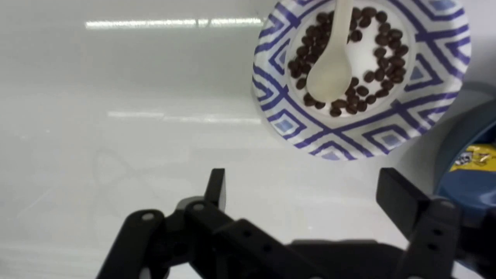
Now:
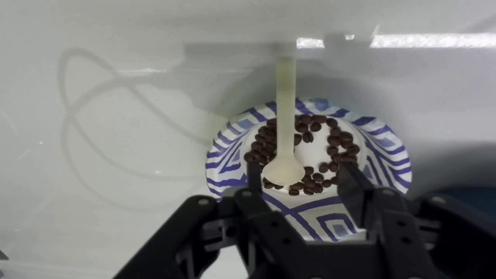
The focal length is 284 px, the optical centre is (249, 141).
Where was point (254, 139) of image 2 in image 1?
[300, 43]
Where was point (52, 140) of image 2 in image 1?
[90, 56]
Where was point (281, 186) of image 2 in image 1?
[323, 103]
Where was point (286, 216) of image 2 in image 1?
[330, 135]
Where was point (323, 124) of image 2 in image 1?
[372, 19]
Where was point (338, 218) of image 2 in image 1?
[387, 130]
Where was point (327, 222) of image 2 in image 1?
[374, 136]
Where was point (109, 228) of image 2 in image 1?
[126, 181]
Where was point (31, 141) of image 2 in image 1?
[68, 59]
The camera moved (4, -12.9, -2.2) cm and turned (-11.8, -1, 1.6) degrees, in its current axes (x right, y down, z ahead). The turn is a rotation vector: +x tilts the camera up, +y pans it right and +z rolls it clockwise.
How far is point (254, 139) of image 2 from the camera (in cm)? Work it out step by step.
Match in image 1: (300, 43)
Lens distortion: small
With the camera's turn undone = (300, 43) rotated by (11.8, 1, -1.6) degrees = (307, -31)
Shift in y = -31 - 139 = -170 px
Pixels from centre = -31 - 141 = -172 px
Depth = (focal length * move down - pixels from centre * move ahead) / shift = (284 * (-12.9) - (-172) * (-2.2)) / (-170) = (-3663.6 - 378.4) / (-170) = -4042 / (-170) = 23.8 cm
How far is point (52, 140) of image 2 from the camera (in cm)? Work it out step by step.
Match in image 1: (90, 56)
Lens distortion: small
With the camera's turn undone = (90, 56) rotated by (11.8, 1, -1.6) degrees = (80, -7)
Shift in y = -7 - 140 = -147 px
Pixels from centre = -7 - 141 = -148 px
Depth = (focal length * move down - pixels from centre * move ahead) / shift = (284 * (-12.9) - (-148) * (-2.2)) / (-147) = (-3663.6 - 325.6) / (-147) = -3989.2 / (-147) = 27.1 cm
